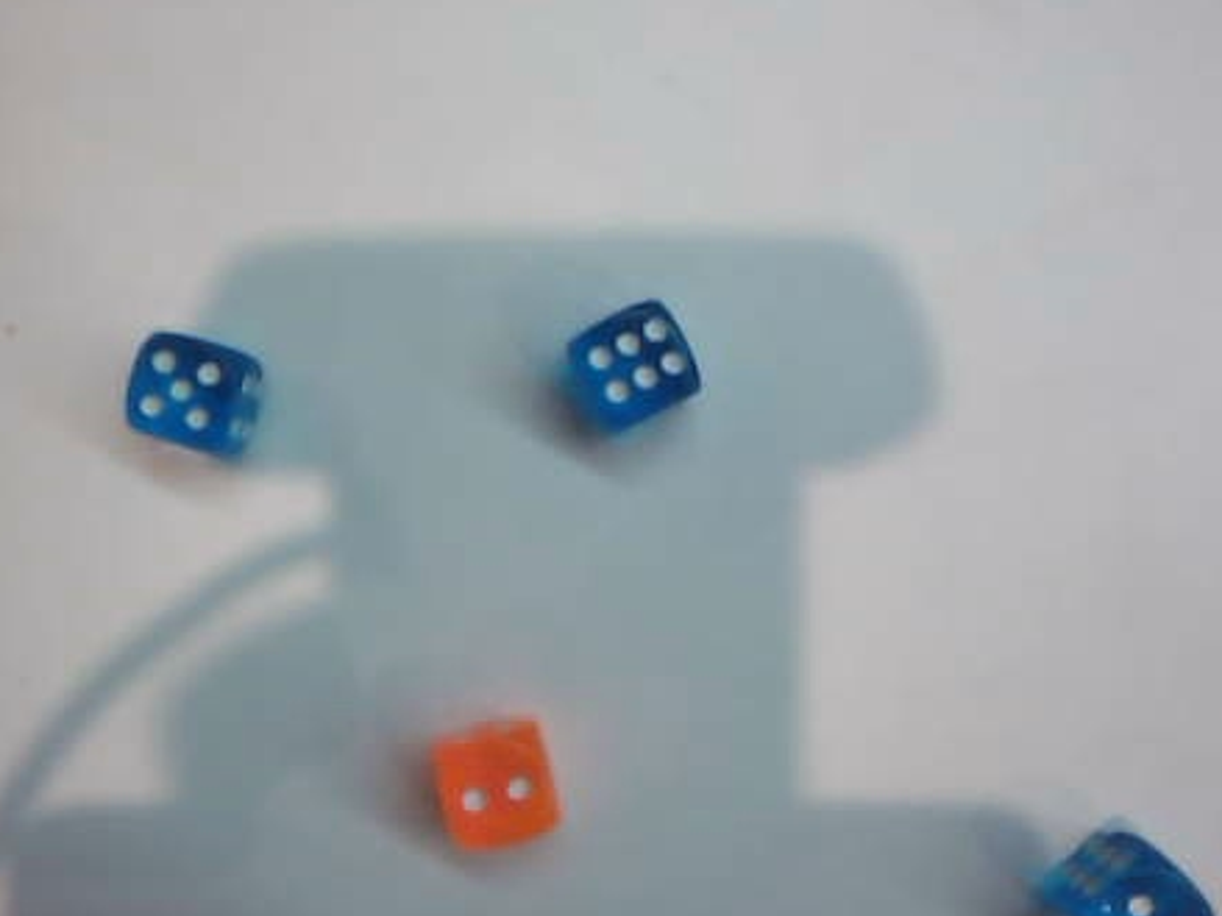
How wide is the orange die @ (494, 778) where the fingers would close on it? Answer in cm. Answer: 1.2 centimeters
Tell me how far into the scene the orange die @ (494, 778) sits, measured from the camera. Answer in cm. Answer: 13.5 centimeters
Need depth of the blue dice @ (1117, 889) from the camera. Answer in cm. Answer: 13.4 centimeters
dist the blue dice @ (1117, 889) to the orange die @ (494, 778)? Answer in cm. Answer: 6.7 centimeters
